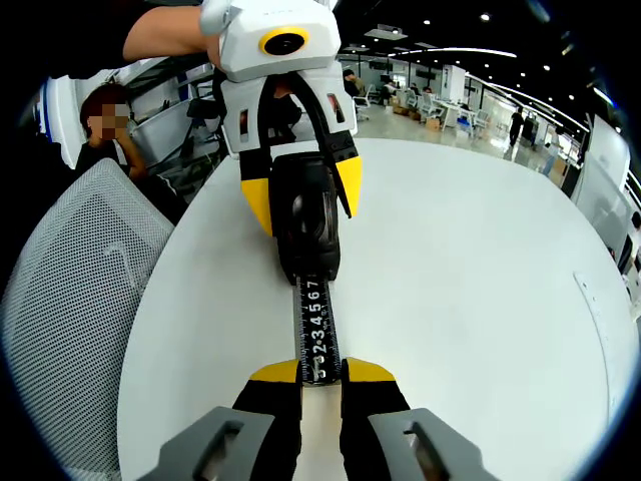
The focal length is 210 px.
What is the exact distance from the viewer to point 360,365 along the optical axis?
3.56 inches

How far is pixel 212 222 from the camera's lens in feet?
0.814

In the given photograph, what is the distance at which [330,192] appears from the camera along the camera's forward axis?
0.437 ft

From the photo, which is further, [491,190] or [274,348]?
[491,190]

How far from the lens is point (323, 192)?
13.1cm

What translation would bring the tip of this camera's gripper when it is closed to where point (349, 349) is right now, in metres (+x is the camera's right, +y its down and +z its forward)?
(0.013, 0.001, 0.005)

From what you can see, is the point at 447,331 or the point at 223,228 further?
the point at 223,228

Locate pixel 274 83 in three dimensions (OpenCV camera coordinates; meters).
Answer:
(-0.038, -0.133, 0.122)

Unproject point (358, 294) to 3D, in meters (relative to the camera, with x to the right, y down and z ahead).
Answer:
(0.027, 0.030, 0.161)

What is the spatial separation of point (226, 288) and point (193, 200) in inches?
8.52

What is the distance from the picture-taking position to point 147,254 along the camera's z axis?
0.215m

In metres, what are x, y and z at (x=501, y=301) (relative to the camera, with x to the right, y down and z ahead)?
(0.160, 0.042, 0.138)

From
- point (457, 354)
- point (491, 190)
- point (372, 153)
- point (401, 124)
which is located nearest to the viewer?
point (457, 354)

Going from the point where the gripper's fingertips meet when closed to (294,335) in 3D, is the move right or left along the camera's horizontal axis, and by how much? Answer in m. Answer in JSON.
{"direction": "left", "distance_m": 0.024}

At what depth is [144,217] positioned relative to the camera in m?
0.219

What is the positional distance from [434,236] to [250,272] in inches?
7.34

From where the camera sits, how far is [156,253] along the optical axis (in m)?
0.231

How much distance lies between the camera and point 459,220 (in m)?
0.220

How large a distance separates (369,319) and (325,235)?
2.63 inches

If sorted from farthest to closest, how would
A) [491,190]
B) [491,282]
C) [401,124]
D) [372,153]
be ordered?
1. [401,124]
2. [372,153]
3. [491,190]
4. [491,282]

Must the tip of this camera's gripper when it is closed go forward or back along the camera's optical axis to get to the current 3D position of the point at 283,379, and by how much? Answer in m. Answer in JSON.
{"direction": "back", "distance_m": 0.047}

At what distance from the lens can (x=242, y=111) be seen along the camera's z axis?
117 millimetres

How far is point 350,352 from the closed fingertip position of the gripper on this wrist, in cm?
1.4

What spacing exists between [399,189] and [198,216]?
0.286 m

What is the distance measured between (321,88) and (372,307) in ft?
0.539
